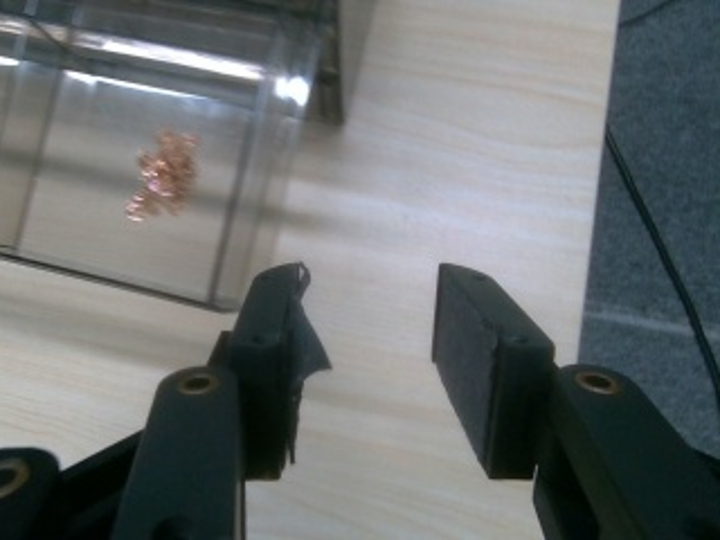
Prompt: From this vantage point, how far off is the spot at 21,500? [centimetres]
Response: Estimated at 5.0 cm.

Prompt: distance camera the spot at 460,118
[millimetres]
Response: Roughly 207 mm from the viewpoint.

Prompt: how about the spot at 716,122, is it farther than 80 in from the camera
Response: No.

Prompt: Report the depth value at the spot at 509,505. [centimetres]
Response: The spot at 509,505 sits about 19.1 cm away.

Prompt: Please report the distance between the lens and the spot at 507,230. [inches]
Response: 7.9 in.

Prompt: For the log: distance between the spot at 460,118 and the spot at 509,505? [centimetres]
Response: Roughly 15.5 cm in a straight line.

